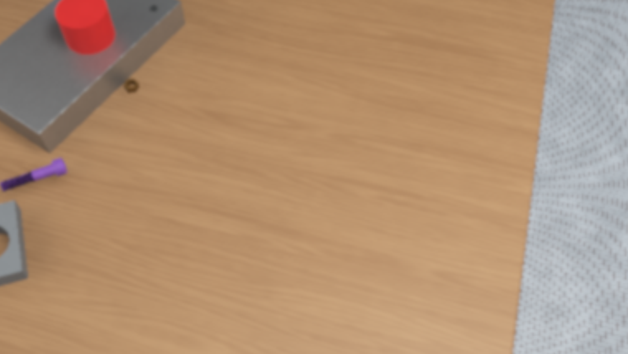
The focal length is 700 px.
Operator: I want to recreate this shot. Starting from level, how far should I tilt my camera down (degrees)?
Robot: 58
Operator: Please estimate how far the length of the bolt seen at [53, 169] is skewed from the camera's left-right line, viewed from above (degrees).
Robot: 24
